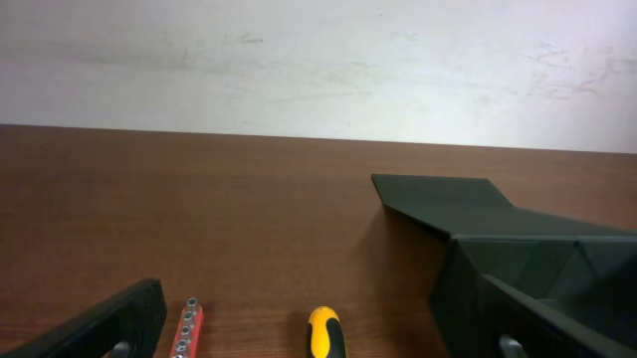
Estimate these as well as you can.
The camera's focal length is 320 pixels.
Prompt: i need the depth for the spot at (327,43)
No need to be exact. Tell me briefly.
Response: Maybe 55 centimeters.

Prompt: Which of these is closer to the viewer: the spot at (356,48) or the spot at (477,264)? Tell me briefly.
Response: The closer one is the spot at (477,264).

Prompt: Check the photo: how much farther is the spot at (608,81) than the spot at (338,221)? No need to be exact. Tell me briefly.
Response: 23 centimeters behind.

